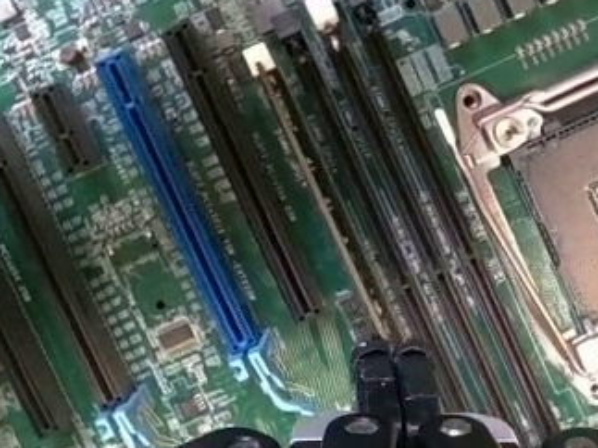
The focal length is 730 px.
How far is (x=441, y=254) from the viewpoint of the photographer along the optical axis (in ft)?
0.689

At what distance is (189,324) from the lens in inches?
8.60

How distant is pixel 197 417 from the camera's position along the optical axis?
0.729ft

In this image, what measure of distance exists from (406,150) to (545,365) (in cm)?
7.5

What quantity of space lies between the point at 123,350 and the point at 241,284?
0.040 metres

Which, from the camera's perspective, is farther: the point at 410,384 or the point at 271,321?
the point at 271,321

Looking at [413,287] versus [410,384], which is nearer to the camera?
[410,384]

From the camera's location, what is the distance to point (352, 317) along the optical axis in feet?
0.707

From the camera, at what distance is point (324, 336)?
0.217m

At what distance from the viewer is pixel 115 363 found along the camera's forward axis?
0.707ft

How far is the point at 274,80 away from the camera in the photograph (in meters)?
0.200

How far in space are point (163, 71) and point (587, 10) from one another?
12.3 cm

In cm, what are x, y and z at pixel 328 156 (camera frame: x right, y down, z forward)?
(0.9, -1.9, 20.8)

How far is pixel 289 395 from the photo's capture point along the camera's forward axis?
21.1 centimetres

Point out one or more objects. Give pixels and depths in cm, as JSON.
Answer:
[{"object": "motherboard", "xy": [485, 43], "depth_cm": 20.3}]

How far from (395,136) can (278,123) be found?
1.32 inches

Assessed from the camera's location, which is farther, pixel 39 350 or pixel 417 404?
pixel 39 350

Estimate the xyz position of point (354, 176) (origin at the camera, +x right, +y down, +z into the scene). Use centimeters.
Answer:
(1.6, -1.3, 20.5)
